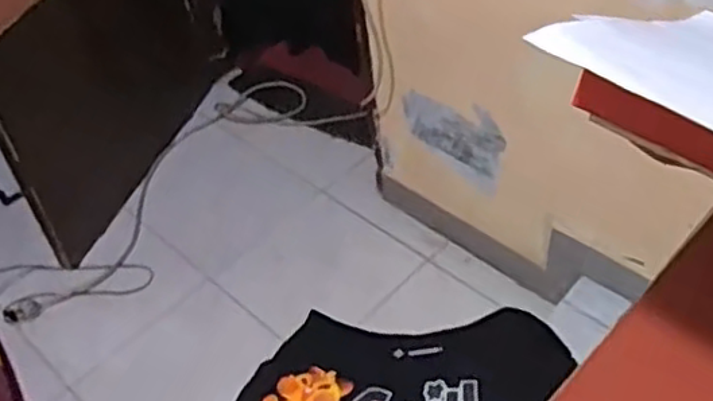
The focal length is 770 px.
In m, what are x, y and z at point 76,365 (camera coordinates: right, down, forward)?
(-0.605, 0.349, 1.792)

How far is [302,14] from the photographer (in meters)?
2.514

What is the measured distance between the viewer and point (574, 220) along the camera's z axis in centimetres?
165.3

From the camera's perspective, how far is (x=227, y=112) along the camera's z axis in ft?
7.647

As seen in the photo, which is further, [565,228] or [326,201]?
[326,201]

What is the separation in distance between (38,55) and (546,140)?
1.221 metres

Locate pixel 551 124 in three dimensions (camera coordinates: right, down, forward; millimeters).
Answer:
(414, -162, 1600)

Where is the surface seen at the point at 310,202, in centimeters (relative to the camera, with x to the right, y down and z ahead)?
(-11.7, -0.2, 208.5)

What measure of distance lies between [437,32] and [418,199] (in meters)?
0.517

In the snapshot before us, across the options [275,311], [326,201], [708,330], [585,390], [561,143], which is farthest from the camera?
[326,201]

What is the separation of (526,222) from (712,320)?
0.863 m

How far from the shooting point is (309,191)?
2.111 m

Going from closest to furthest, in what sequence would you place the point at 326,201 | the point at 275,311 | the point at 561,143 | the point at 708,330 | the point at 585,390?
1. the point at 585,390
2. the point at 708,330
3. the point at 561,143
4. the point at 275,311
5. the point at 326,201

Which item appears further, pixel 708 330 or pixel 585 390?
pixel 708 330

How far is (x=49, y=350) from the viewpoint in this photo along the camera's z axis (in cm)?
180.9

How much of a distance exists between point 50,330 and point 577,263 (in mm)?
1192

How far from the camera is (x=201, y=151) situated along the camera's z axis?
7.407ft

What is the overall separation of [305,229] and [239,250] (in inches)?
6.81

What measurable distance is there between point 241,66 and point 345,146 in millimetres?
520

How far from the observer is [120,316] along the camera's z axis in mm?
1875

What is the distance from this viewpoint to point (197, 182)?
86.43 inches

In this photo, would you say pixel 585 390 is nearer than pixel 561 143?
Yes

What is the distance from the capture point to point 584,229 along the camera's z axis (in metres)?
1.641
